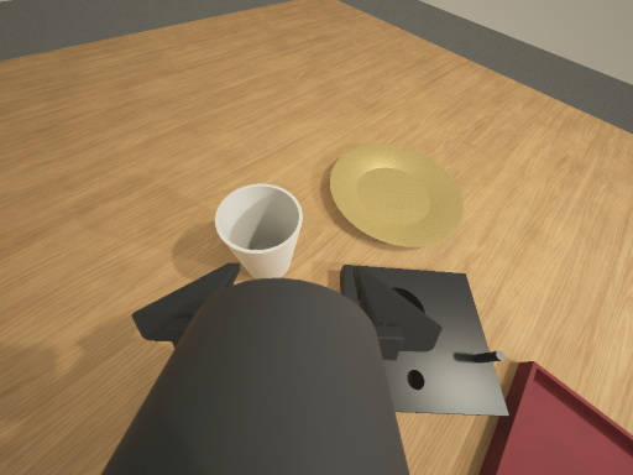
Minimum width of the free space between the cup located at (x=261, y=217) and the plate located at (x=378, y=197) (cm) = 8
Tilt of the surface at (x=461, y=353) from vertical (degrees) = 90
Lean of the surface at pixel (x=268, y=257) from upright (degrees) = 6
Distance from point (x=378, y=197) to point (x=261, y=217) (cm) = 18
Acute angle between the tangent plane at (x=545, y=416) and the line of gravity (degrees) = 90
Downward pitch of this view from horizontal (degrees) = 58
